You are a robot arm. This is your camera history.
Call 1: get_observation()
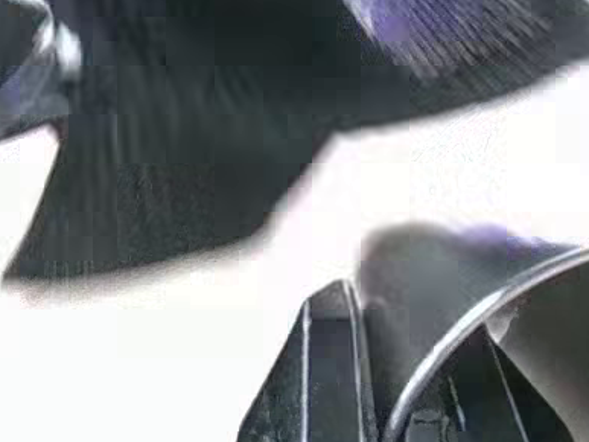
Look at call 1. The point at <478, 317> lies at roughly 6.3 cm from the camera.
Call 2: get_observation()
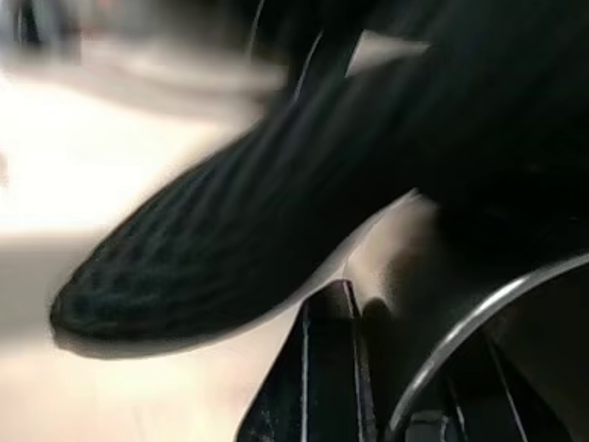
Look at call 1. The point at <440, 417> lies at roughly 6.4 cm from the camera.
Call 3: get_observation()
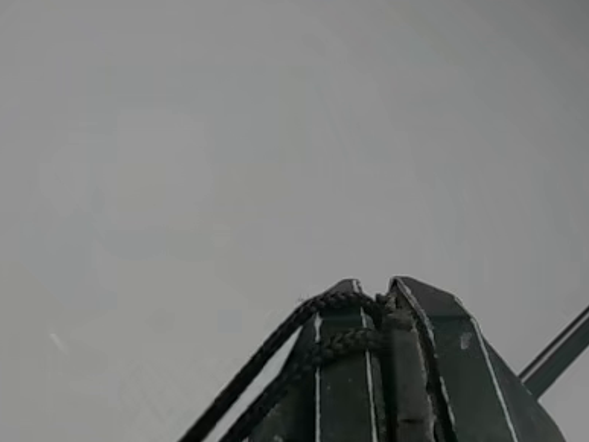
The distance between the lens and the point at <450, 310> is 8.1 cm.
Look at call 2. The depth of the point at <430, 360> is 6.3 cm.
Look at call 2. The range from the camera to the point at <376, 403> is 6.7 cm.
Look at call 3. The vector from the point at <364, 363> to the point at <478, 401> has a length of 1.4 cm.
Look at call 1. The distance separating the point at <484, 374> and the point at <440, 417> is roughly 0.7 cm.
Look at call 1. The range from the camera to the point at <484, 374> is 6.7 cm.
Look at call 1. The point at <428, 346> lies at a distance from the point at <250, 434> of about 2.1 cm.
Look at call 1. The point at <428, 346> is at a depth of 6.4 cm.
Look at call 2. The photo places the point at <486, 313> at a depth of 6.3 cm.
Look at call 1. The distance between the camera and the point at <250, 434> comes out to 6.2 cm.
